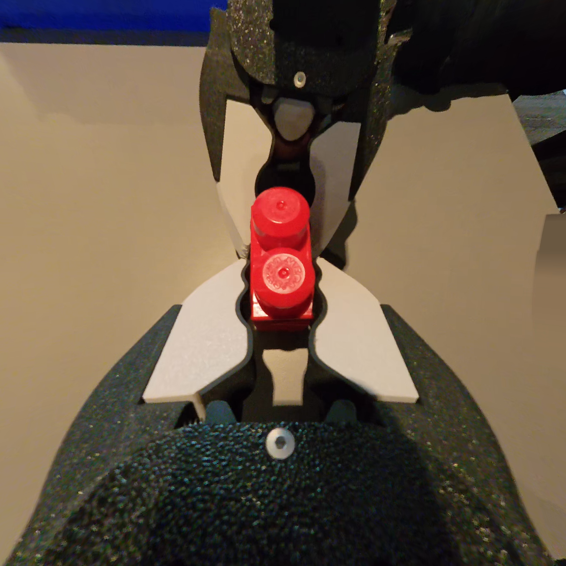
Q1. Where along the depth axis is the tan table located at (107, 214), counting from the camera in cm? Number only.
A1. 18.9

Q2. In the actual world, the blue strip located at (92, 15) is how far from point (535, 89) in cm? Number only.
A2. 47.0

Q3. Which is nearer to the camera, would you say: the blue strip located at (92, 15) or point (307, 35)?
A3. point (307, 35)

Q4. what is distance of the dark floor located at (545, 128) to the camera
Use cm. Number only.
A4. 130.2

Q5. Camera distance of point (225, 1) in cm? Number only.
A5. 23.7

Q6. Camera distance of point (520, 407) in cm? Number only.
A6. 15.6

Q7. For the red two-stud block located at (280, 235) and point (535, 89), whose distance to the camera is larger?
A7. point (535, 89)

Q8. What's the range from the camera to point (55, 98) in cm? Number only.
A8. 22.5

